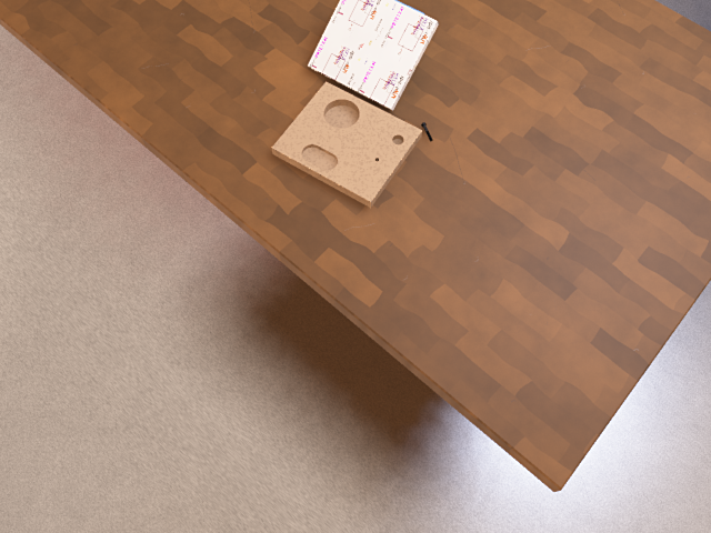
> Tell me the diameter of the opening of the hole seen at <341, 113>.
About 47 mm.
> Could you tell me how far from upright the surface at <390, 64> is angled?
About 59°.
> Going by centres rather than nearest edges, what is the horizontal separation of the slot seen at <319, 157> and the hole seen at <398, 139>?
About 104 mm.
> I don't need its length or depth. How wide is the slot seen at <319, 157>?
About 27 mm.
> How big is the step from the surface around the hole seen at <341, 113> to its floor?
About 13 mm.
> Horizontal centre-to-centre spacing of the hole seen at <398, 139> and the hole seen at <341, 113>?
About 84 mm.
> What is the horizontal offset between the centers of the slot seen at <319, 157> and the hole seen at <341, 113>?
About 73 mm.
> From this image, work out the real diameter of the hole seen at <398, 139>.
About 15 mm.
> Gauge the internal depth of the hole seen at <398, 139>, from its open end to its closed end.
About 8 mm.
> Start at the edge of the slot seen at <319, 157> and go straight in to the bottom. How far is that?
About 6 mm.
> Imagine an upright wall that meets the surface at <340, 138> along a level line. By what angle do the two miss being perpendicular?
About 0°.
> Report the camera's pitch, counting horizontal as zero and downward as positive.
About 66°.
